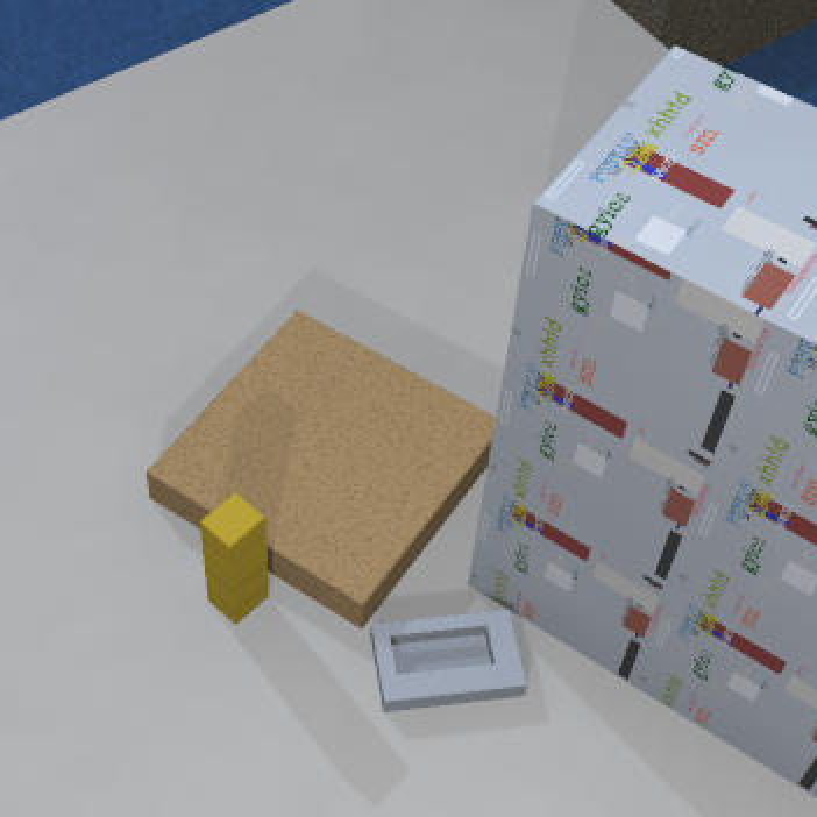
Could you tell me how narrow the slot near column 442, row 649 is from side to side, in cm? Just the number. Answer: 1.9
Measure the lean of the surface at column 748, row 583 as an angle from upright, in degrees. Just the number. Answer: 0
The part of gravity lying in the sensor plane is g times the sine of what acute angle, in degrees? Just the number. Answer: 37
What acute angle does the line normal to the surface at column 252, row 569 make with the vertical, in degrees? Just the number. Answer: 90
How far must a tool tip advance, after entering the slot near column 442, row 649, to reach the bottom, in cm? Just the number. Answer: 0.9
